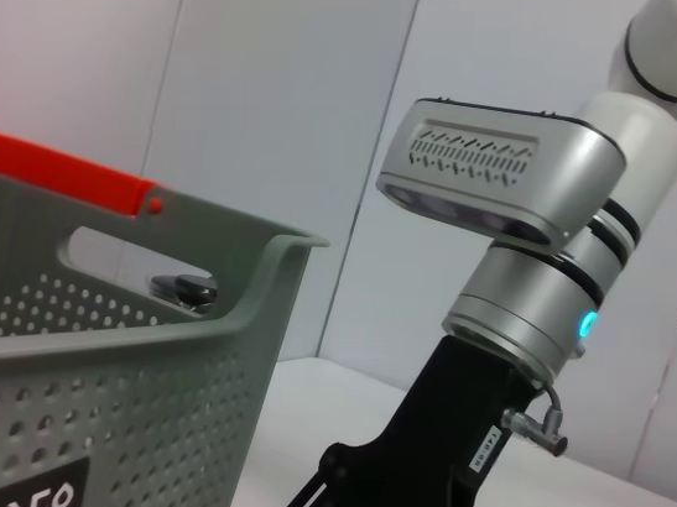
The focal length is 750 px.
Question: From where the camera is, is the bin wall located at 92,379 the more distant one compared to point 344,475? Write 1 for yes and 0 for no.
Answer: 0

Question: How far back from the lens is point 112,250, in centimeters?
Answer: Roughly 60.1 cm from the viewpoint.

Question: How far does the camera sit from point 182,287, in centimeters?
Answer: 54.5 cm from the camera.

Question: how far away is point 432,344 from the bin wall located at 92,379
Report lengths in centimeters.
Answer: Close to 70.1 cm.

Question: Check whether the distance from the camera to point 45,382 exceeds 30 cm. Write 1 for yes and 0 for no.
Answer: 0

